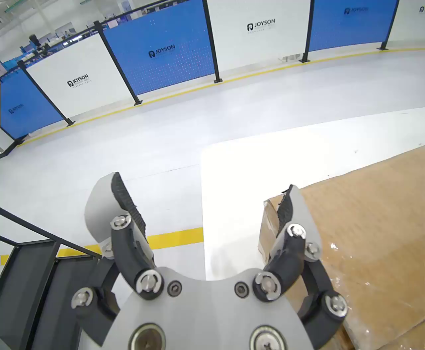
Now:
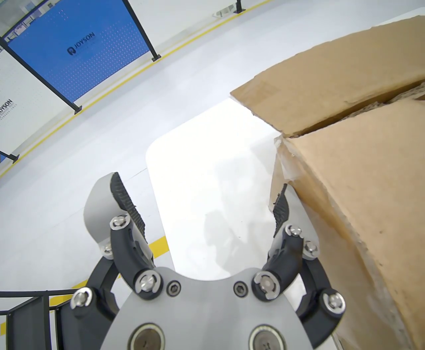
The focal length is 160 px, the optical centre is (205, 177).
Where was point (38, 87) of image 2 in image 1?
[114, 74]
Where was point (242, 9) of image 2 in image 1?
[307, 60]
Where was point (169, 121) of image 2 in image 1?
[212, 136]
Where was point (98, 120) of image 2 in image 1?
[152, 116]
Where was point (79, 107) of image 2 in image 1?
[140, 101]
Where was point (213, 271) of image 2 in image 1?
[234, 248]
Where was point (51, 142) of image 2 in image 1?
[107, 121]
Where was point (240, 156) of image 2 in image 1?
[277, 176]
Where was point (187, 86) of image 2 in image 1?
[237, 112]
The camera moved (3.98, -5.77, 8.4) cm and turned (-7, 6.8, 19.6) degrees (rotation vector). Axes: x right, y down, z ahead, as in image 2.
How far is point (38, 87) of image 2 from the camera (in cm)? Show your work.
In image 1: (114, 74)
Lens distortion: too large to triangulate
Depth ≈ 189.4 cm
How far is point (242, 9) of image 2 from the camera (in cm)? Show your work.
In image 1: (307, 60)
Lens distortion: too large to triangulate
Depth ≈ 207.7 cm
